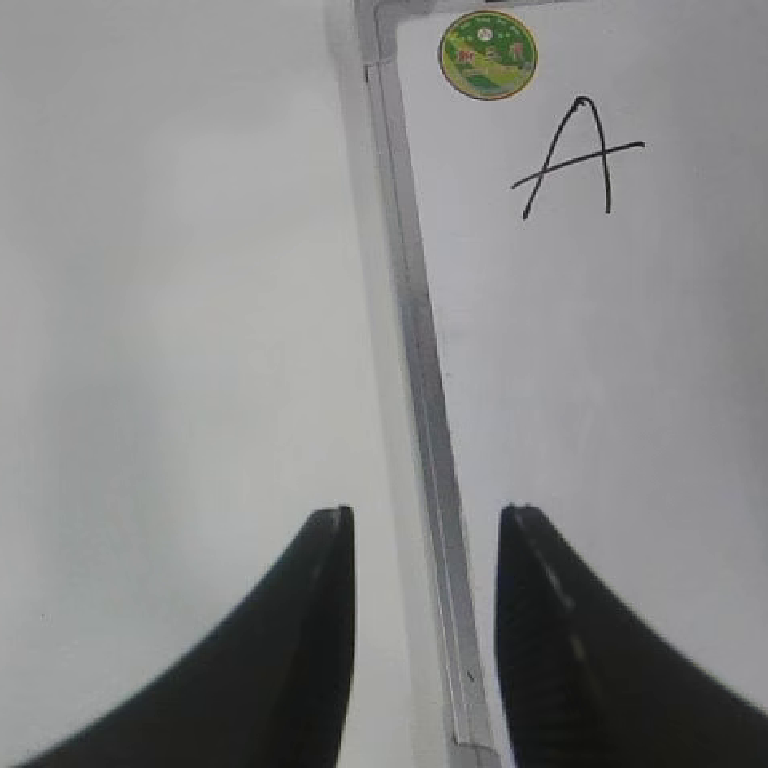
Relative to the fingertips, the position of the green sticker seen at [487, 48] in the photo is higher.
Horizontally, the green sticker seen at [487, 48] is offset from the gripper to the right.
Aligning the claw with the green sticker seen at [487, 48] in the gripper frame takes 3.6 centimetres right and 8.2 centimetres up.
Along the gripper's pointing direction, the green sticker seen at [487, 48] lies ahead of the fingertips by 38.5 centimetres.
